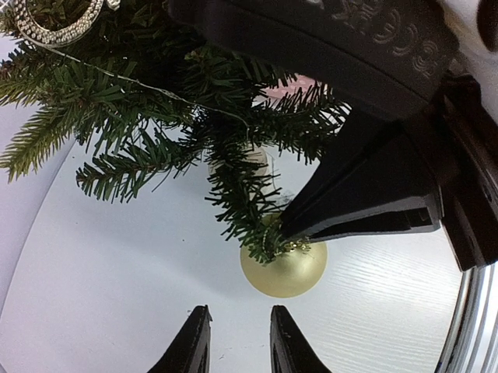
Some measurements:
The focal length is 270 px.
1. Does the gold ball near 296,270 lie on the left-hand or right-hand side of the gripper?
Right.
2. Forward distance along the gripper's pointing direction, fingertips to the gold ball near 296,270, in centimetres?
Approx. 4.7 centimetres.
